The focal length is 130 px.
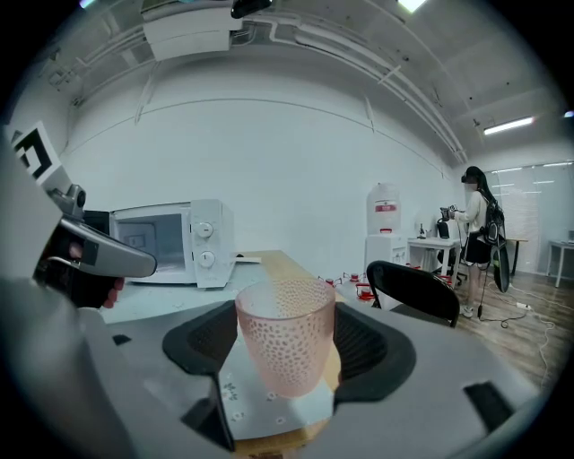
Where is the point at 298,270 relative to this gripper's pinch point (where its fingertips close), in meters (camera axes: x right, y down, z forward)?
(0.052, 0.096, 0.430)

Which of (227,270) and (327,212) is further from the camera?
(327,212)

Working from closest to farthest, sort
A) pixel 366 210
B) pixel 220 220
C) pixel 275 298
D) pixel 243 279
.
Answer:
1. pixel 275 298
2. pixel 220 220
3. pixel 243 279
4. pixel 366 210

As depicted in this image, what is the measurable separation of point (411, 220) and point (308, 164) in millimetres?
1591

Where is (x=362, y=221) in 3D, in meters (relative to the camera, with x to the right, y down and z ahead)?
(0.728, -0.114, 1.201)

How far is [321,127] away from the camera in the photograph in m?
1.060

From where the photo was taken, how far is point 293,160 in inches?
39.67

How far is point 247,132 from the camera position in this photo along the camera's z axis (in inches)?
35.60

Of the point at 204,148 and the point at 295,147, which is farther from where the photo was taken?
the point at 295,147

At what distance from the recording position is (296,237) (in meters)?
1.038

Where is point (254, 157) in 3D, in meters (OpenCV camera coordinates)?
(-0.249, -0.580, 0.931)

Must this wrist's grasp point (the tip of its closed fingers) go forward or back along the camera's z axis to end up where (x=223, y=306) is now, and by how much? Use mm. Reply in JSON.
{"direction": "back", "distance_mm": 25}

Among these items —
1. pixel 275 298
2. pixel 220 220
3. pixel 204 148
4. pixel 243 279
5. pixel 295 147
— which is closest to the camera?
pixel 275 298

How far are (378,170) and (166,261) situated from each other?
73.27 inches

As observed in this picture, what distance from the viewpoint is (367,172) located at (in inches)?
47.40

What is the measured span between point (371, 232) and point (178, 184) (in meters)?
1.690

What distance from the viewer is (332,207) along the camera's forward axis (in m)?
1.108

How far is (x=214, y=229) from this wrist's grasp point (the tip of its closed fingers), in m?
0.284

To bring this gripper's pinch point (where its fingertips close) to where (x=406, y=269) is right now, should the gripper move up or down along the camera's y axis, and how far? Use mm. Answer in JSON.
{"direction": "down", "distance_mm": 69}

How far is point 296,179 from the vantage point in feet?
3.342

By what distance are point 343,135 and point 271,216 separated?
3.589 feet

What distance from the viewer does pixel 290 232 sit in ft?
3.360

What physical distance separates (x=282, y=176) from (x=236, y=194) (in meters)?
0.376

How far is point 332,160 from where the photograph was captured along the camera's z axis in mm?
1095

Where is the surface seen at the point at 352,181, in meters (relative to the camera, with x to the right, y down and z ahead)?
(0.621, -0.494, 1.158)

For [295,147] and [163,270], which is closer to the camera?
[163,270]

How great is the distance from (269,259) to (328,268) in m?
0.629
